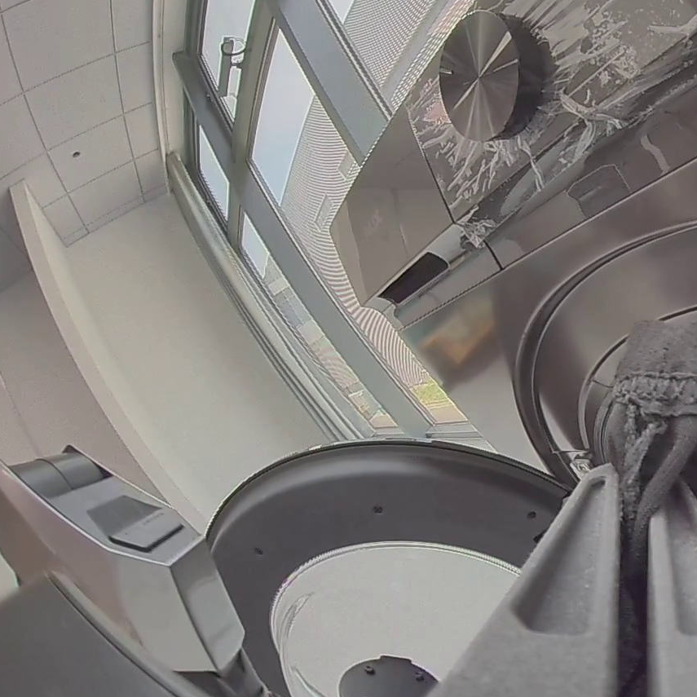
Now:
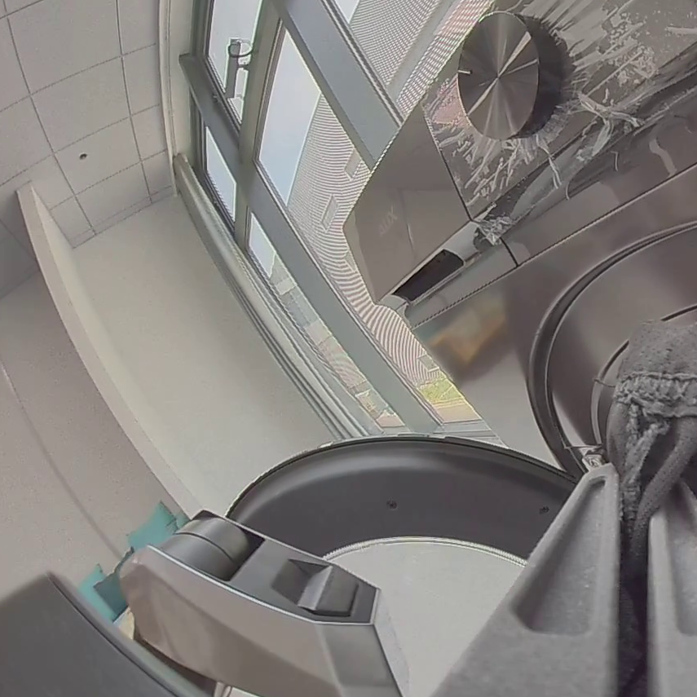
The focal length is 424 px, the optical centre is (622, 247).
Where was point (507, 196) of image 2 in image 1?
[490, 198]
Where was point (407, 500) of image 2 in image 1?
[393, 504]
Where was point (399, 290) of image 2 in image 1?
[385, 293]
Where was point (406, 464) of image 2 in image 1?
[392, 468]
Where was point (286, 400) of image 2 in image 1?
[279, 400]
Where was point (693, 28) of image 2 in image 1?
[676, 26]
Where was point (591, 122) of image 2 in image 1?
[573, 124]
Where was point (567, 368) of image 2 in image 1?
[555, 371]
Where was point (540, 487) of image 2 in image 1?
[528, 491]
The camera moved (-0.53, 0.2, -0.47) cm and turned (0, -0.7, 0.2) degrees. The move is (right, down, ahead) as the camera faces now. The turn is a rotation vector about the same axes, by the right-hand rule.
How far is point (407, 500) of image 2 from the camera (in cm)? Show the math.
In image 1: (393, 504)
Lens distortion: too large to triangulate
Depth ≈ 29.4 cm
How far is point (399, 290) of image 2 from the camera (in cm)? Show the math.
In image 1: (385, 293)
Lens distortion: too large to triangulate
Depth ≈ 34.2 cm
